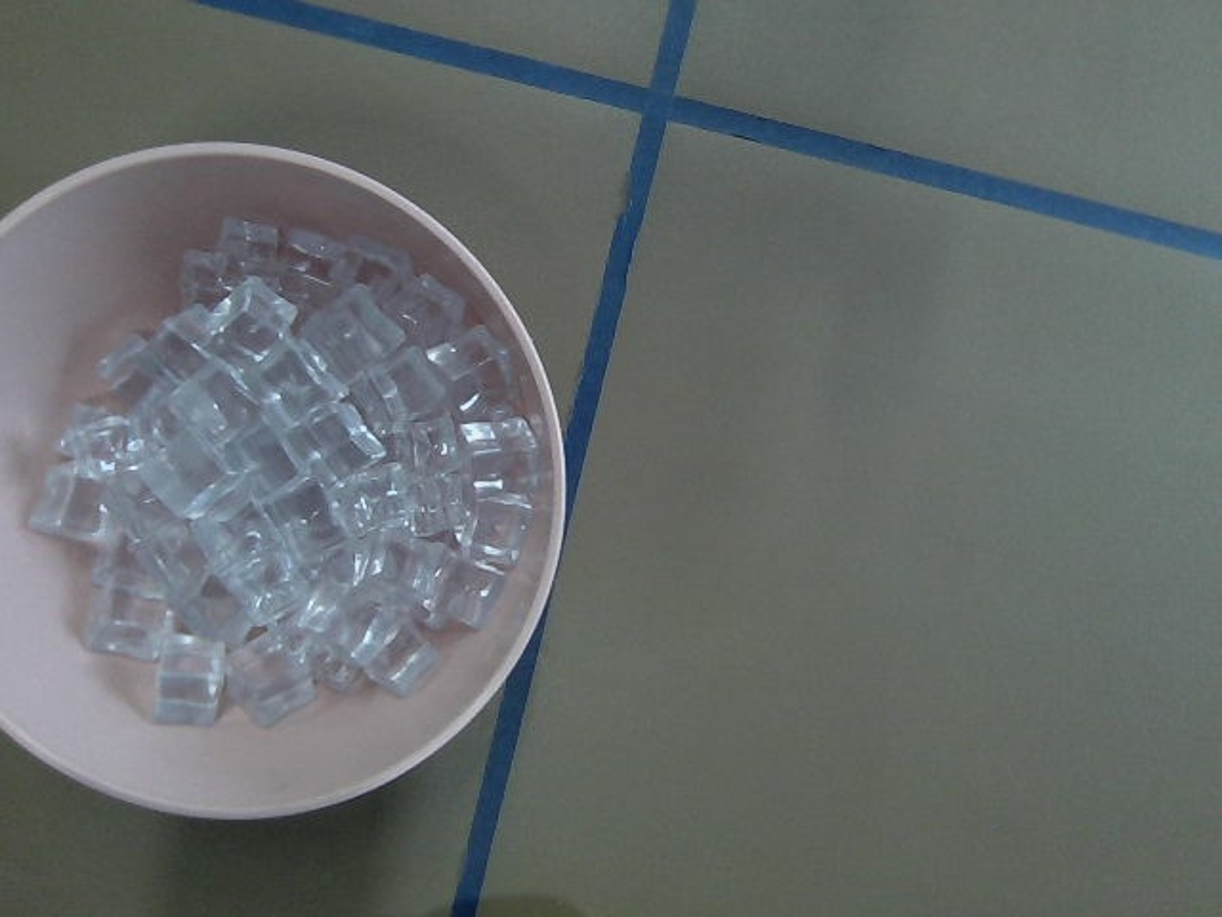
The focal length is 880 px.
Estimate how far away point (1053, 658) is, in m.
0.371
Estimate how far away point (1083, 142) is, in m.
0.358
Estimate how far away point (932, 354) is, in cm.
36.2
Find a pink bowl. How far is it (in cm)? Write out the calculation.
Pixel: (90, 249)
Opposite edges: (281, 149), (281, 814)
Apparent size = 814 - 149 = 665 px
True size: about 20.0 cm
Depth = focal length * true size / apparent size = 880 * 20.0 / 665 = 26.5 cm
